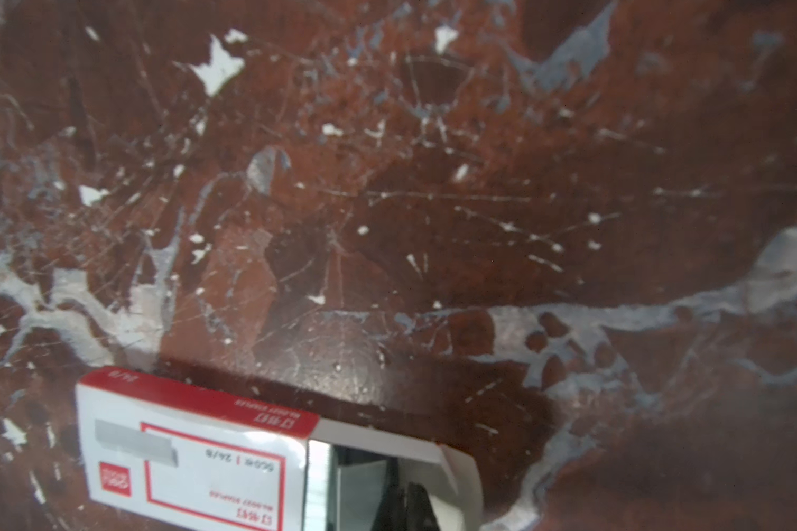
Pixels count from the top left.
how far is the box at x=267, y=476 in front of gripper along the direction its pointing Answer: Still 5 mm.
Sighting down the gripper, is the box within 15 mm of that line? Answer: No
